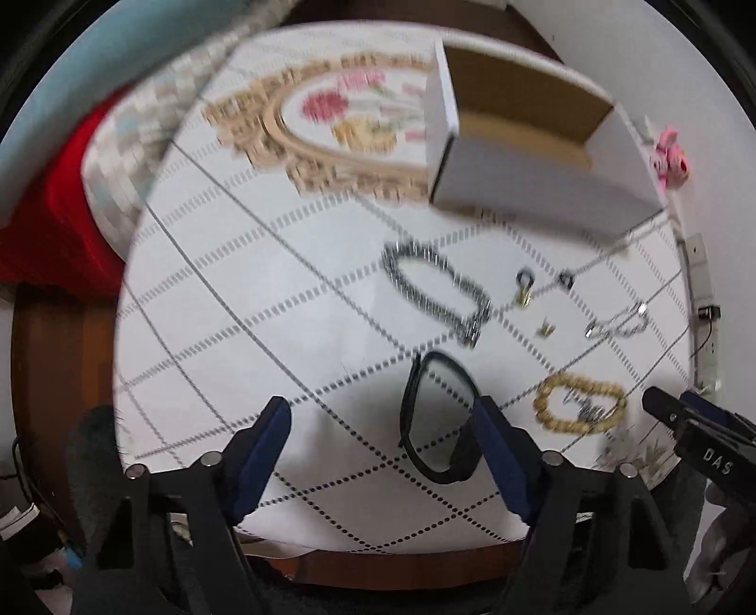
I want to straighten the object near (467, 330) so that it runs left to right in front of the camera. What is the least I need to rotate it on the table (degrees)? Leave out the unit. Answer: 40
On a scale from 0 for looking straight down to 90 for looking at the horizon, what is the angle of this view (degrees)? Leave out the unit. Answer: 11
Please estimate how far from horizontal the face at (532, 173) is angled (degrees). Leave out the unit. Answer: 88
